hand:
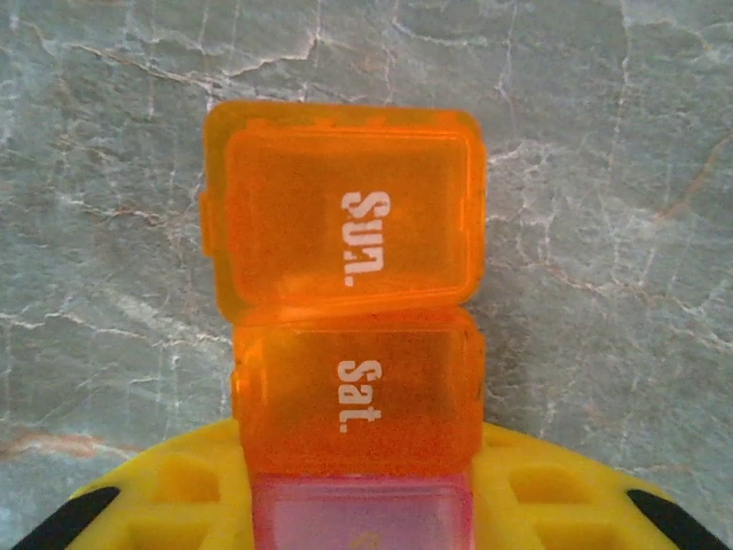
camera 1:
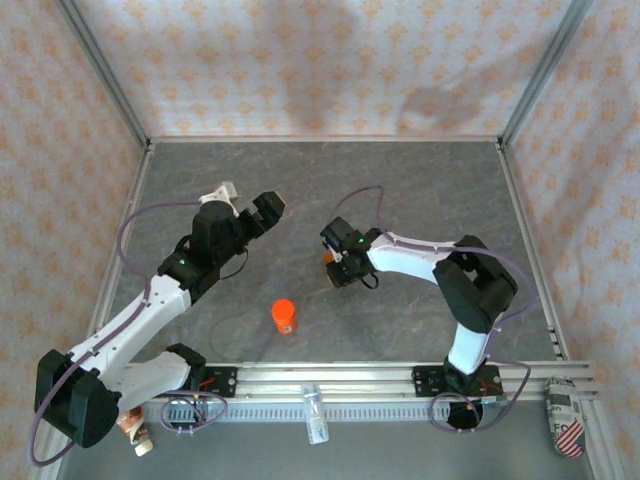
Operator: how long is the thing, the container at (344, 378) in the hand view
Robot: 4.0 cm
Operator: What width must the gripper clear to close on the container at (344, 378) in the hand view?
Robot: 2.6 cm
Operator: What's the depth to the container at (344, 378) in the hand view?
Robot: 7.0 cm
